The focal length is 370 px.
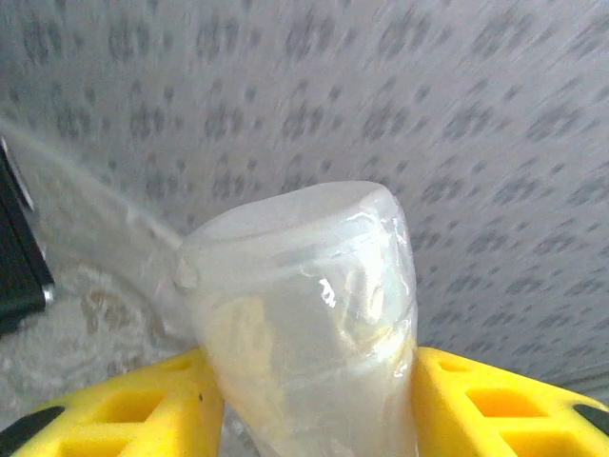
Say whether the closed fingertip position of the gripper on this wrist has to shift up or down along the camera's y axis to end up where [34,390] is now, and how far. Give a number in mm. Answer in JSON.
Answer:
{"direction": "down", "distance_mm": 99}

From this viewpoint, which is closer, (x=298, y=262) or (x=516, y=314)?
(x=298, y=262)

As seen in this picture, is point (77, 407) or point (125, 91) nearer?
point (77, 407)

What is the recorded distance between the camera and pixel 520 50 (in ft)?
1.120

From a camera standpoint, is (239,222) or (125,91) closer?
(239,222)

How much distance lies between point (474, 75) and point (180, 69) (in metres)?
0.290

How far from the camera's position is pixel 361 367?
7.4 centimetres

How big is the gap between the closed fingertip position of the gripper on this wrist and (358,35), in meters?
0.331

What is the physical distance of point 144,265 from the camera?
0.438 m

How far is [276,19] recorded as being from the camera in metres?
0.337

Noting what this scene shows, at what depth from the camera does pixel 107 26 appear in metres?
0.350

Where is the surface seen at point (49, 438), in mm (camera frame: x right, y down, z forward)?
(-39, 32, 56)

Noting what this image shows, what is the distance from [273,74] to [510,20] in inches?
8.66

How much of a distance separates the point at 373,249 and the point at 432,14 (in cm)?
33.3

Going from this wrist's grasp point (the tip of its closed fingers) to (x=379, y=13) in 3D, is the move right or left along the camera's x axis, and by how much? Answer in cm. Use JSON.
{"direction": "right", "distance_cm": 6.1}

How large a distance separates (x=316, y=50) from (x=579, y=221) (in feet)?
1.275

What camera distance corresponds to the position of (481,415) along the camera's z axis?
0.060m

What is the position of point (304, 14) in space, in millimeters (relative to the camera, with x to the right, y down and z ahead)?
(-5, -193, 333)

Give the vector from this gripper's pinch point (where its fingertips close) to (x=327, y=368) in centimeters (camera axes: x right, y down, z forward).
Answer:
(0.2, -0.8, -2.1)

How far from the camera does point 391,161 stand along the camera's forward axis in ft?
1.403

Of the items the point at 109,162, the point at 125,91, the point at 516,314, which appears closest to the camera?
the point at 125,91

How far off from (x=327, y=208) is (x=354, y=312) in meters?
0.022

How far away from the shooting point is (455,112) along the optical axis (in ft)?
1.262

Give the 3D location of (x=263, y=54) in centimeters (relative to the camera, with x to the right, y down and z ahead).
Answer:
(-4.4, -16.8, 35.9)

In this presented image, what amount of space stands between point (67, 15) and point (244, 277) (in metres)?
0.408

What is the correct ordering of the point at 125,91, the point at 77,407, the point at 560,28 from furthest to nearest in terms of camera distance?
1. the point at 125,91
2. the point at 560,28
3. the point at 77,407

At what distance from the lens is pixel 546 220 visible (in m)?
0.469
